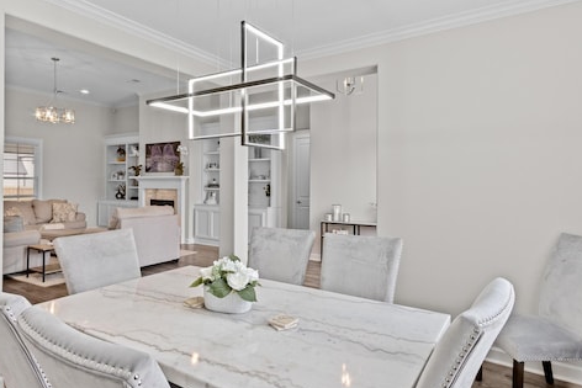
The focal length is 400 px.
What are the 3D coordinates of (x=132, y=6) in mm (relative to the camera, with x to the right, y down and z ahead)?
(-1144, -1350, 2826)

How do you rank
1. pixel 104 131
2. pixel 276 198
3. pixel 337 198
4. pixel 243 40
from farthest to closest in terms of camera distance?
1. pixel 104 131
2. pixel 276 198
3. pixel 337 198
4. pixel 243 40

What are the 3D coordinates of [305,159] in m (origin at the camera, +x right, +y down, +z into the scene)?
(0.24, -0.60, 6.92)

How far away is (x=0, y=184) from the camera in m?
2.38

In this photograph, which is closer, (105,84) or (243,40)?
(243,40)

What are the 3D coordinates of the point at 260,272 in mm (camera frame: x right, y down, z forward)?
(-205, 531, 2662)

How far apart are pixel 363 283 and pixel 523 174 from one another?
1.49 meters

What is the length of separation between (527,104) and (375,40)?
1.28m

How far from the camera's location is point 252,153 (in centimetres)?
742

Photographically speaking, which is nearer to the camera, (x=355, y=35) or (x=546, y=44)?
(x=546, y=44)

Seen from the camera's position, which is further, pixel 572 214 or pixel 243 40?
pixel 572 214

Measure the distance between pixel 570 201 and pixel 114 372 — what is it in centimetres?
293

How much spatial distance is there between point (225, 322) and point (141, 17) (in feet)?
8.15

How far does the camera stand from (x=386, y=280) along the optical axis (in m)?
2.19

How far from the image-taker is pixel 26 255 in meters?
5.15

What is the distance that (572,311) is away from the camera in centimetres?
235

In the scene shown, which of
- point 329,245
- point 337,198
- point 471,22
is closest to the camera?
point 329,245

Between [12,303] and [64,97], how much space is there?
7.74 m

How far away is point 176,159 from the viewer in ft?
25.1

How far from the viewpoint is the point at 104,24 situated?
9.63 ft

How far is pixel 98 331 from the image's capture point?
1.52 m

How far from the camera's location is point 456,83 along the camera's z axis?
3.05m

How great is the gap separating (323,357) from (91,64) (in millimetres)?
5558
